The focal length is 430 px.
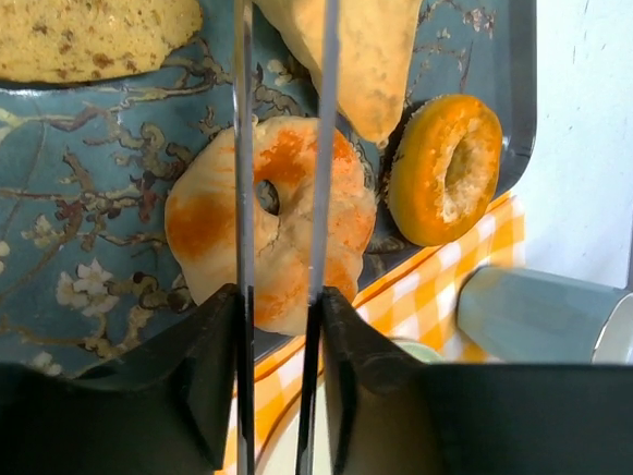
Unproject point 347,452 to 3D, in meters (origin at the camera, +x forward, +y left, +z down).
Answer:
(0.084, -0.006, 0.043)

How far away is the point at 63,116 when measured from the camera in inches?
6.44

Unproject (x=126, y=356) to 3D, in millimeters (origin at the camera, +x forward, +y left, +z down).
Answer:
(84, 38, 24)

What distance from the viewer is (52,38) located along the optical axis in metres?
0.14

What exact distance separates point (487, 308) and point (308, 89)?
0.751 feet

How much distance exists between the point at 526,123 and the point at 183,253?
0.31m

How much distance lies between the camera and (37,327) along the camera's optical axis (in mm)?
173

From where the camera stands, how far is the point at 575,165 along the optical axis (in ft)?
1.53

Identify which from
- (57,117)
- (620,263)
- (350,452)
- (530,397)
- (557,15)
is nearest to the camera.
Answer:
(530,397)

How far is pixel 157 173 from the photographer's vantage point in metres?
0.19

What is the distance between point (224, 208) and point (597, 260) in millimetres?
561

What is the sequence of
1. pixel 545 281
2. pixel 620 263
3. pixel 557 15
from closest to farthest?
pixel 545 281
pixel 557 15
pixel 620 263

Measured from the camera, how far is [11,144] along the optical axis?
6.10 inches

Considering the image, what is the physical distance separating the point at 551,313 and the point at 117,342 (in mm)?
285

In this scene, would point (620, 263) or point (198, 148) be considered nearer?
point (198, 148)

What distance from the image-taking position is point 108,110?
6.81 inches

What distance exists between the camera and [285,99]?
0.732 feet

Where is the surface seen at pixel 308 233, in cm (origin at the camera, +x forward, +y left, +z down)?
(20.4, 0.4, -0.2)

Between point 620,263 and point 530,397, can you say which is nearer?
point 530,397

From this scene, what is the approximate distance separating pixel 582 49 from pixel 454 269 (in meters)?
0.26

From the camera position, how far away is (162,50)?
166 millimetres

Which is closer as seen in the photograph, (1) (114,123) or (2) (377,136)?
(1) (114,123)

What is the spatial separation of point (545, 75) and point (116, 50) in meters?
0.38
